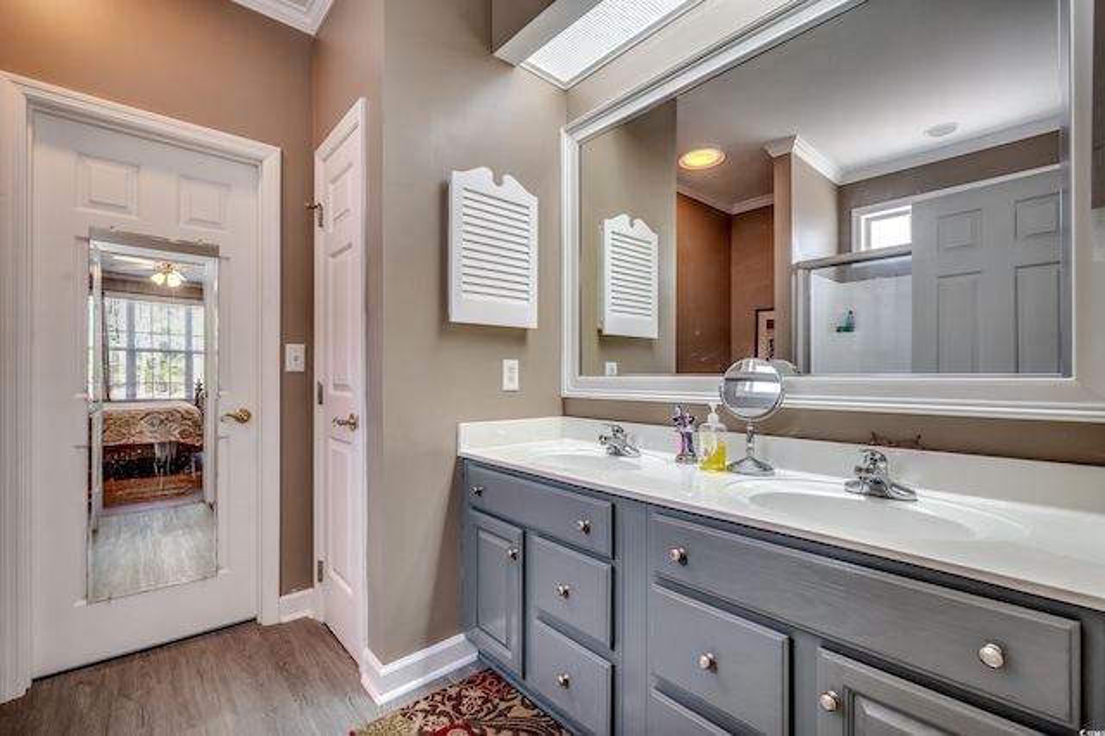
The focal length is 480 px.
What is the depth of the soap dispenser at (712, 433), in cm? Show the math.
Opposite edges: (711, 403), (713, 471)
Actual size ≈ 21.6 cm
Size in pixels = √((713 - 711)² + (471 - 403)²) = 68 px
Distance from the camera = focal length × actual size / size in pixels = 480 × 21.6 / 68 = 152.5 cm
